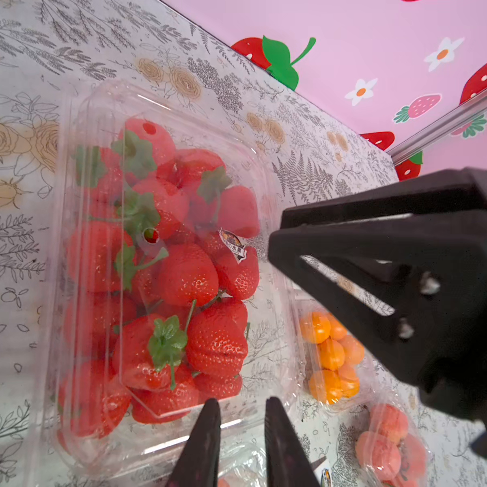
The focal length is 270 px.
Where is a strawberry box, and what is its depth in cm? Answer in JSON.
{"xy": [170, 330], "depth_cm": 15.2}
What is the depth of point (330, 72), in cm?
50.7
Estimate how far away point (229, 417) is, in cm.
21.8
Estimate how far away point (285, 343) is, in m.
0.280
